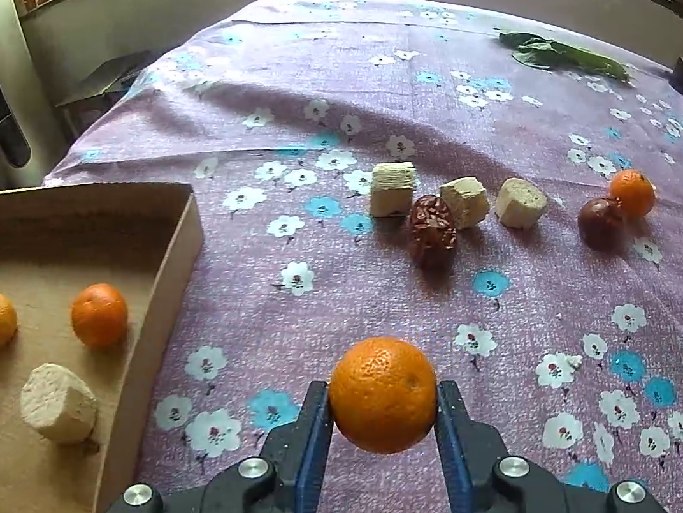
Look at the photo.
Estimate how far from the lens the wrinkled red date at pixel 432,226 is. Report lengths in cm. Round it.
20 centimetres
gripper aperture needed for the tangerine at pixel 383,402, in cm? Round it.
3 centimetres
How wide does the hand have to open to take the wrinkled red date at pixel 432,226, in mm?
25 millimetres
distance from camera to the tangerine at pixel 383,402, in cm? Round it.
10 centimetres
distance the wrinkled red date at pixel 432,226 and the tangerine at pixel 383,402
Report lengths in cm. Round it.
12 centimetres
